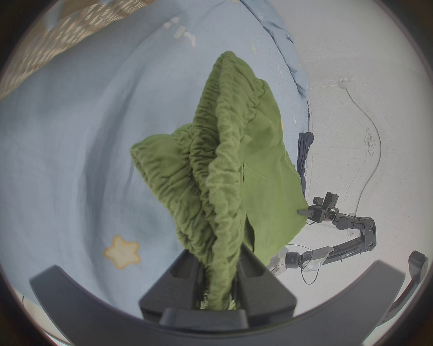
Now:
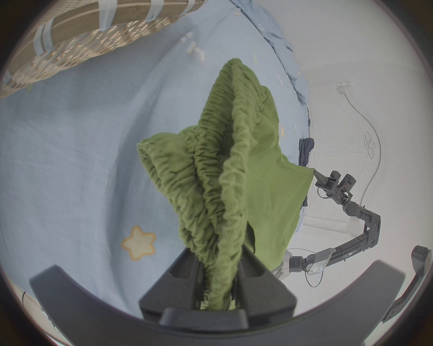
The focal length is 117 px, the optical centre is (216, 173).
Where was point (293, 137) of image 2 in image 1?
[293, 131]
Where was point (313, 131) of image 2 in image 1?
[312, 126]
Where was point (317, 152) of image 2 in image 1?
[316, 146]
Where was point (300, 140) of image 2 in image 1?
[300, 134]
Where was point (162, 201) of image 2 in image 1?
[143, 209]
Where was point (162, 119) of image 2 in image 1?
[139, 115]
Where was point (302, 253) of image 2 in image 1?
[299, 249]
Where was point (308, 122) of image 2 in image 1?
[308, 115]
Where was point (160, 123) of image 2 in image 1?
[137, 119]
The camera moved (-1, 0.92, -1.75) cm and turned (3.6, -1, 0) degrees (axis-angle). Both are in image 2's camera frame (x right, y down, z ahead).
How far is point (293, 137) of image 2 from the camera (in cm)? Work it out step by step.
Match in image 1: (293, 131)
Lens distortion: too large to triangulate
Depth ≈ 44.1 cm
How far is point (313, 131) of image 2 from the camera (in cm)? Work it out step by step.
Match in image 1: (312, 126)
Lens distortion: too large to triangulate
Depth ≈ 84.2 cm
